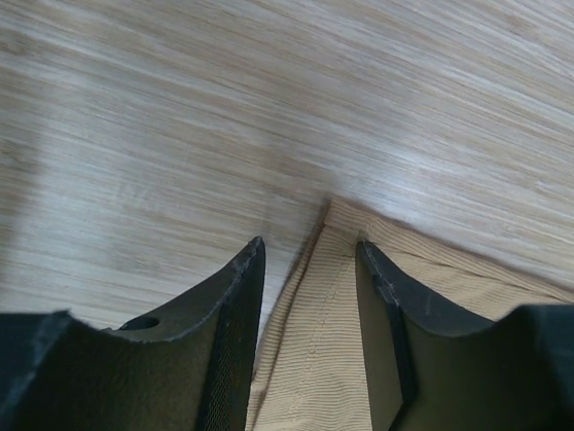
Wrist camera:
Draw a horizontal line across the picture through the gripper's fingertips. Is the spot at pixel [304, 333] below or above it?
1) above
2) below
2) below
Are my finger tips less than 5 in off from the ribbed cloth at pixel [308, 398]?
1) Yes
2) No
1) Yes
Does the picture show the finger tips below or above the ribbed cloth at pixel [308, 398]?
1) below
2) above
2) above
